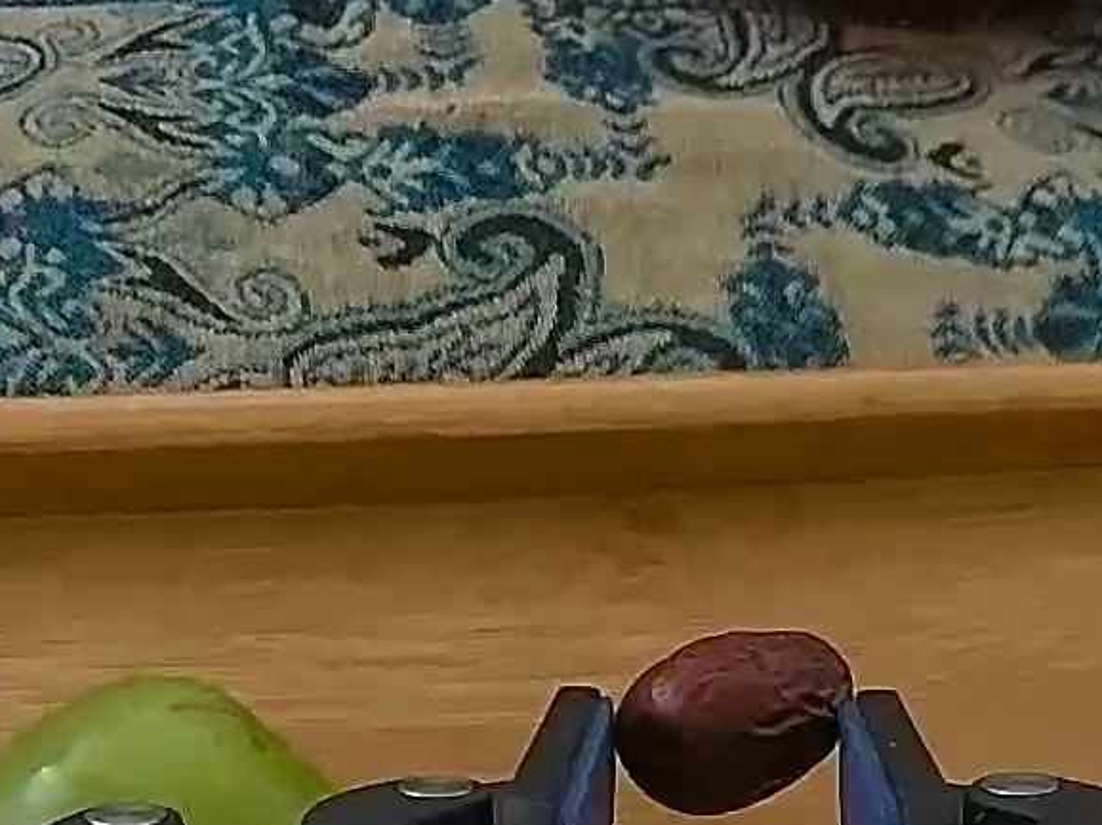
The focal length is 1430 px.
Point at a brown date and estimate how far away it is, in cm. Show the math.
Position in the image: (733, 742)
Edges: (711, 635), (762, 803)
Apparent size = √((762 − 711)² + (803 − 635)²) = 176 px
Real size ≈ 2.0 cm
Depth = focal length × real size / apparent size = 1430 × 2.0 / 176 = 16.2 cm
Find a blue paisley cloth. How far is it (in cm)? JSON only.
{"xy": [286, 151], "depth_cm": 28.5}
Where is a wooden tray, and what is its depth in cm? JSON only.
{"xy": [590, 406], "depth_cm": 22.4}
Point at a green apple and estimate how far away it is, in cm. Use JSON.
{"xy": [126, 768], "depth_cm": 12.9}
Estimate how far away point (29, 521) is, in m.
0.207
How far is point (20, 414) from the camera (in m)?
0.203
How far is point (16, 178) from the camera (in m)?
0.268
